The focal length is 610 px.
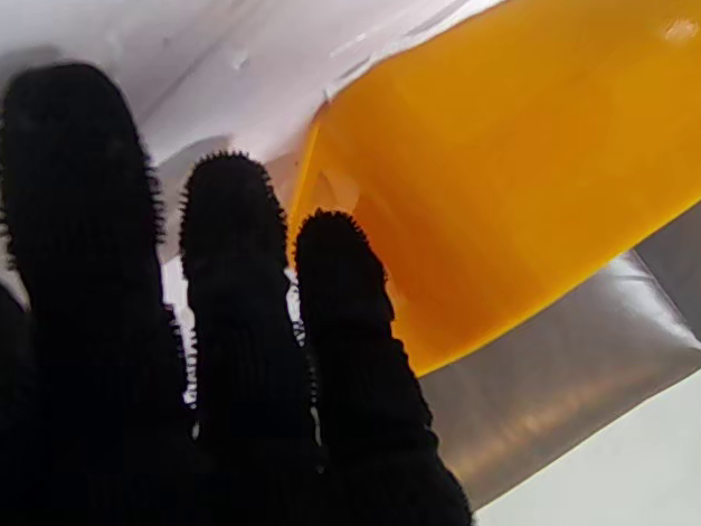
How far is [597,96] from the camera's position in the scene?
0.454ft

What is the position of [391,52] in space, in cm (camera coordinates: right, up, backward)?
(0.8, 4.5, -13.3)

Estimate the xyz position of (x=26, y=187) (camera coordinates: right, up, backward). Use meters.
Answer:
(-0.044, 0.010, -0.078)

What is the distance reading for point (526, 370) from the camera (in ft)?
1.75

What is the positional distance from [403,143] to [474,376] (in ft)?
1.39

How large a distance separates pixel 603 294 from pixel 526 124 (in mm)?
472

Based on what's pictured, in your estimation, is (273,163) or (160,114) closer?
(160,114)

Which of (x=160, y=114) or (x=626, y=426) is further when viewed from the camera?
(x=626, y=426)

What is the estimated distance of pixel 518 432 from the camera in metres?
0.52

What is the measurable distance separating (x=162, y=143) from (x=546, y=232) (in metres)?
0.08

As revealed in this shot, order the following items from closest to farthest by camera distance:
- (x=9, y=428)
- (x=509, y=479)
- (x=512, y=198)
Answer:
(x=9, y=428) < (x=512, y=198) < (x=509, y=479)

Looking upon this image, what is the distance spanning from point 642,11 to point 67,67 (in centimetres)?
12.8

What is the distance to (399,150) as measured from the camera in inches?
5.10

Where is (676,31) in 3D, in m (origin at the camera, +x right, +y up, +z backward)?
(0.072, 0.051, -0.148)

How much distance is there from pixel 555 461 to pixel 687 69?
429 mm

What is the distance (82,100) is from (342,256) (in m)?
0.06

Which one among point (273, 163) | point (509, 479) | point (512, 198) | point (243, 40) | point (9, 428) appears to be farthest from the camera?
point (509, 479)

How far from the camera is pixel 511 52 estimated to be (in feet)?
0.46

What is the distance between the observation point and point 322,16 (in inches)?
4.15

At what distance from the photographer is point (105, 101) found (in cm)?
8.3

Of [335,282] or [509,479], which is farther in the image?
[509,479]

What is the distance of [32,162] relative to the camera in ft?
0.26

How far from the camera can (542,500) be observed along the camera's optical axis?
0.50 meters
